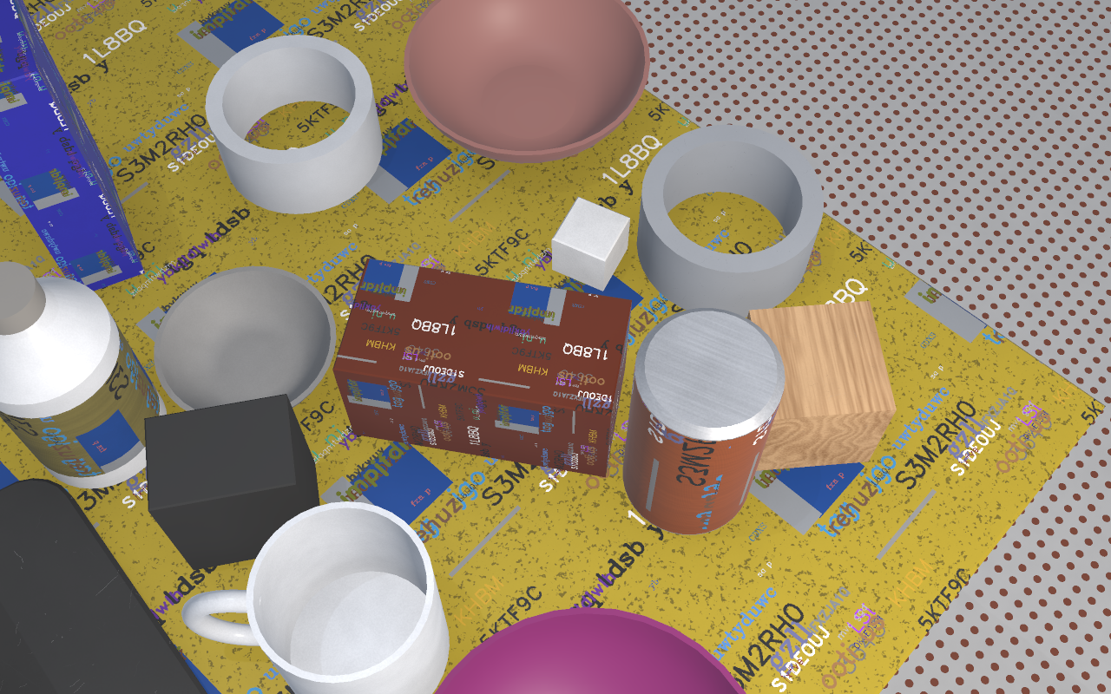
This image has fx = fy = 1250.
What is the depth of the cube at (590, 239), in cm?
70.5
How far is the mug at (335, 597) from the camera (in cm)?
55.7
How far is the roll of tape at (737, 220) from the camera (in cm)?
67.0
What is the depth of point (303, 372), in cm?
67.7
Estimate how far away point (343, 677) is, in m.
0.515
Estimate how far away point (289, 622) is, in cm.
60.1
